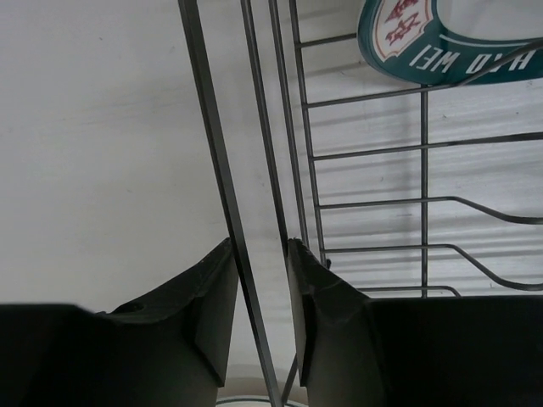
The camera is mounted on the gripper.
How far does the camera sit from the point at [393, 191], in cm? About 21.1cm.
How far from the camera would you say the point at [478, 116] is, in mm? About 186mm.
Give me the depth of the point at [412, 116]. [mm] About 192mm.
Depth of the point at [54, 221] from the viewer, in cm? About 26.9cm.
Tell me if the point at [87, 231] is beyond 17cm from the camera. Yep.
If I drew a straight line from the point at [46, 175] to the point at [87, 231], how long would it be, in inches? About 2.1in.
